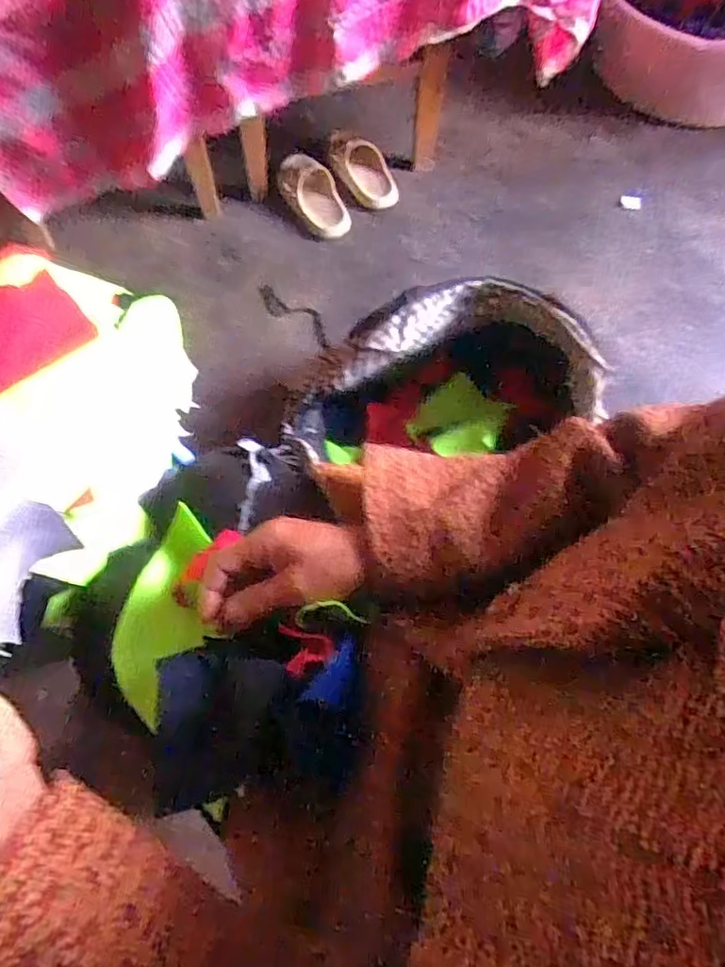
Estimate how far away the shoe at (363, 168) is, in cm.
119.0
